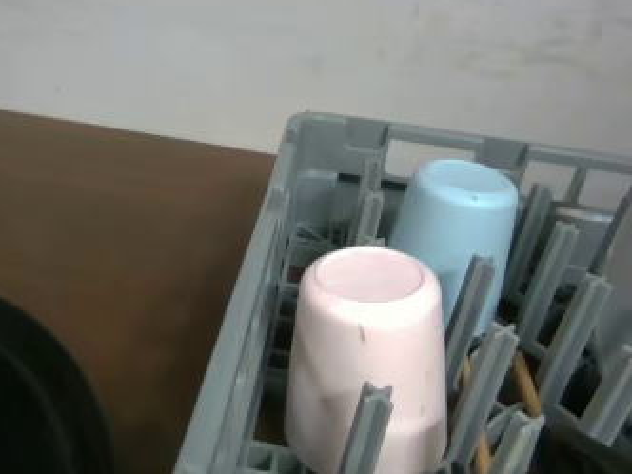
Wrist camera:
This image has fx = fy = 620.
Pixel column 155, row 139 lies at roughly 63 centimetres from the camera.
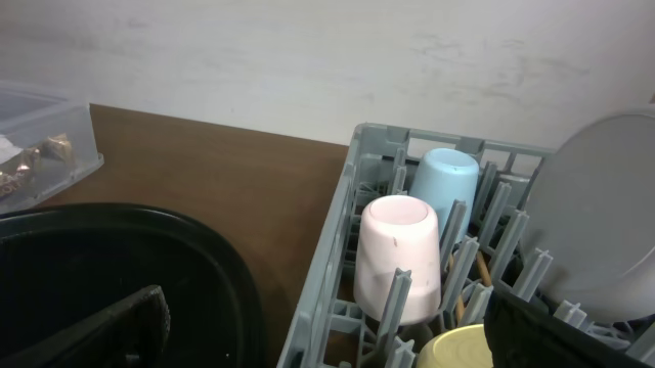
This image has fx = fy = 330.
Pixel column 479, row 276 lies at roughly 33 centimetres from the camera.
